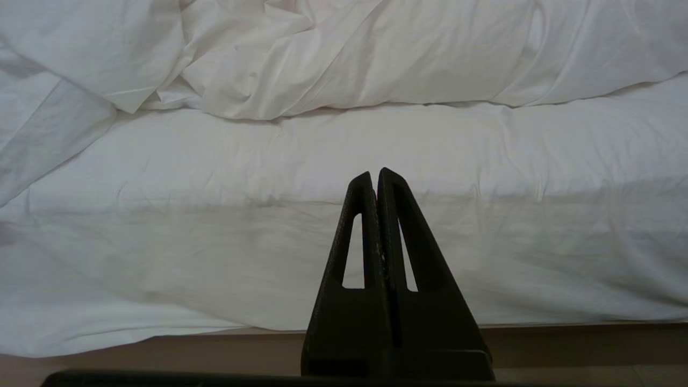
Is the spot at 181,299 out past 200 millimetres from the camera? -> yes
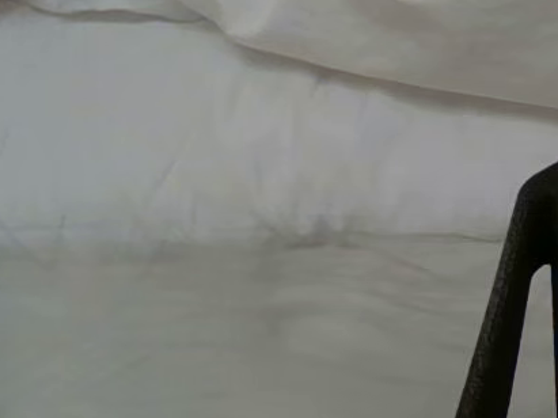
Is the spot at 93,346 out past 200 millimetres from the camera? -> yes
